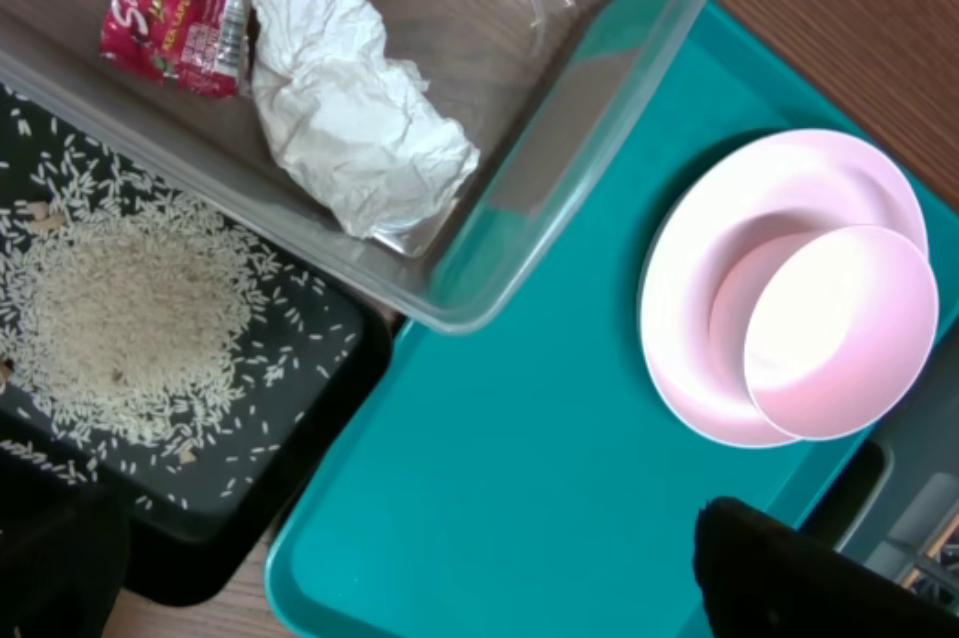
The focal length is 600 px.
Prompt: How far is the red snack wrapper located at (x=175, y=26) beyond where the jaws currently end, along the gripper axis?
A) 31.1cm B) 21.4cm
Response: B

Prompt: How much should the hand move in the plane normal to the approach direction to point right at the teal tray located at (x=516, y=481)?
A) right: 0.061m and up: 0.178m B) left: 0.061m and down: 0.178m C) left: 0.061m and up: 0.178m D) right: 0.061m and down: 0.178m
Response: D

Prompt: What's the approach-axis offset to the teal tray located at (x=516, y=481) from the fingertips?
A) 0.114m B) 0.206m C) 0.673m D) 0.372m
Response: B

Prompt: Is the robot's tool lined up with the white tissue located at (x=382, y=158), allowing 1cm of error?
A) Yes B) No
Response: B

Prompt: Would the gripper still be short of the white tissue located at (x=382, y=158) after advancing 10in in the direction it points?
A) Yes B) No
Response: B

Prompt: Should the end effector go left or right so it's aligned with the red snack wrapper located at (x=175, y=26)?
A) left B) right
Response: A

